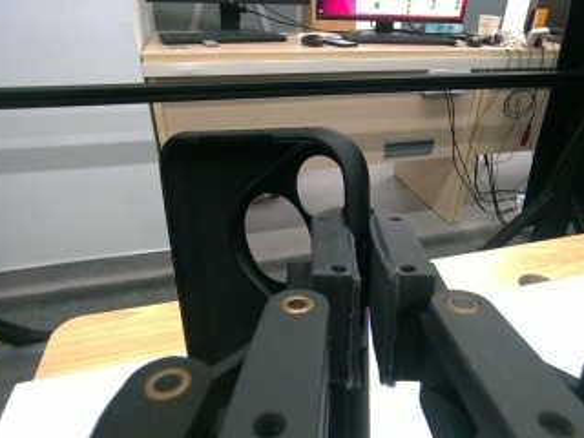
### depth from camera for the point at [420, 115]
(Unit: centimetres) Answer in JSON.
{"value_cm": 147.5}

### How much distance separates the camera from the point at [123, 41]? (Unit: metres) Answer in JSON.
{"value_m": 1.115}

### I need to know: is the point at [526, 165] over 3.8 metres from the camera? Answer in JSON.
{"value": false}

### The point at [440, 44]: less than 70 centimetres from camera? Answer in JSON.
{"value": false}

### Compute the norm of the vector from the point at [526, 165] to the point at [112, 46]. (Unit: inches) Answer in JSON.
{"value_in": 67.7}

